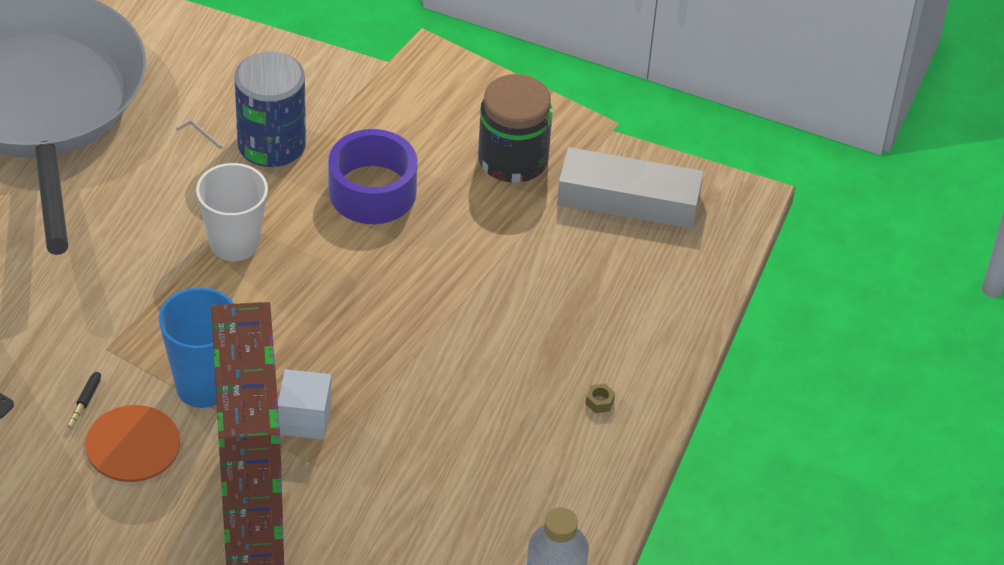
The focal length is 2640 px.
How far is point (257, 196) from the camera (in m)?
2.75
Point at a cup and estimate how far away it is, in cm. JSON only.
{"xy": [191, 343], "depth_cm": 263.5}
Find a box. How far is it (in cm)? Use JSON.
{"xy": [248, 433], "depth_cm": 231.8}
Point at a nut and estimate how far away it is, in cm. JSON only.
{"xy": [601, 392], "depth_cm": 265.9}
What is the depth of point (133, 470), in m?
2.57
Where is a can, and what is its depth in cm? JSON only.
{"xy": [270, 109], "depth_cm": 277.5}
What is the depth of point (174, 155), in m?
2.85
